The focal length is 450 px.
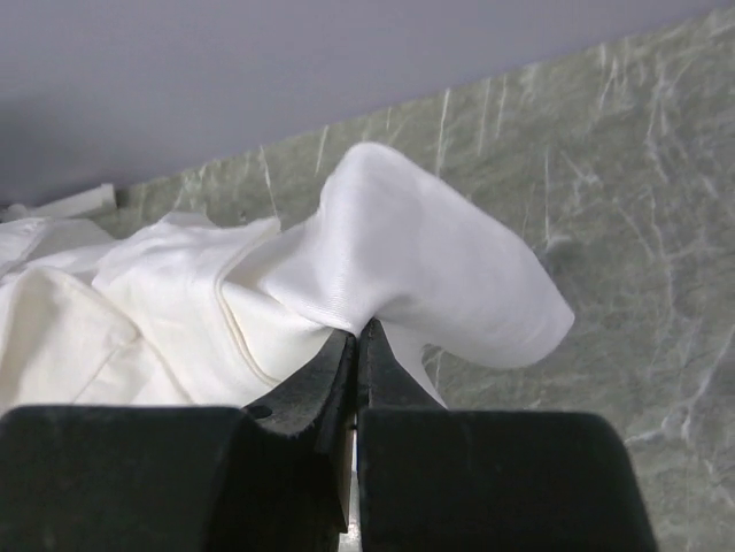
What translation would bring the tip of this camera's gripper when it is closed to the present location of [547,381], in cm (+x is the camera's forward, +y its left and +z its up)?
(27.3, -16.5, -8.2)

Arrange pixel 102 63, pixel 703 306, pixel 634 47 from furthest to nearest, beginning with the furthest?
pixel 634 47 > pixel 102 63 > pixel 703 306

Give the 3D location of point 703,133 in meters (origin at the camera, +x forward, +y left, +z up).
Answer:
(0.416, -0.305, 0.130)

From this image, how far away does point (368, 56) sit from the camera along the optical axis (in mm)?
447

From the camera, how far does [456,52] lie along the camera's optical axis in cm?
45.5

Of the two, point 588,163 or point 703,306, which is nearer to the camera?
point 703,306

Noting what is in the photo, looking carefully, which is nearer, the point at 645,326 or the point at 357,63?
the point at 645,326

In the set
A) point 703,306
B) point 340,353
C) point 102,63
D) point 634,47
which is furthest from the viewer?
point 634,47

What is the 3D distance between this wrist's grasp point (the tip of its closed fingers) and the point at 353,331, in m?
0.017

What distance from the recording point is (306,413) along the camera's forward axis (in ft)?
0.245

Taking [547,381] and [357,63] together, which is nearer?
[547,381]

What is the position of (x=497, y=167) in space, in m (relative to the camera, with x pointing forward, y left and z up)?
(0.472, -0.127, 0.112)

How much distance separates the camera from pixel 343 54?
0.442m

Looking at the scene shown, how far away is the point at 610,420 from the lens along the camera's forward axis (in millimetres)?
399

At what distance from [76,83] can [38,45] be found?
0.050 meters

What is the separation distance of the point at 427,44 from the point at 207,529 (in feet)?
1.575

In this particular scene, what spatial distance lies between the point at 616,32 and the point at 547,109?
0.318 feet

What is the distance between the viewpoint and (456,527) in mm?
29

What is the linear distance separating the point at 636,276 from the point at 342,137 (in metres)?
0.348

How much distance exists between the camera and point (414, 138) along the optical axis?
509 millimetres

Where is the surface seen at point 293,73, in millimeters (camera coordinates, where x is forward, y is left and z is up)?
(458, 85, 205)

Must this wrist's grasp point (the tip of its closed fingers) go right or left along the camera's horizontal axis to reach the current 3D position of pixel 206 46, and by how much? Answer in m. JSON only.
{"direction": "left", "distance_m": 0.152}

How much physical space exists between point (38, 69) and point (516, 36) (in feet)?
1.495

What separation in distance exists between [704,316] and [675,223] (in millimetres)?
87

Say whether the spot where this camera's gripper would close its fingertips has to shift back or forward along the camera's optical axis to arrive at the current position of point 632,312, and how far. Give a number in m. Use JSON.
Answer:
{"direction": "forward", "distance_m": 0.260}

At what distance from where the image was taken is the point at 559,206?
0.446 m

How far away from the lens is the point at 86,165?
1.912 feet
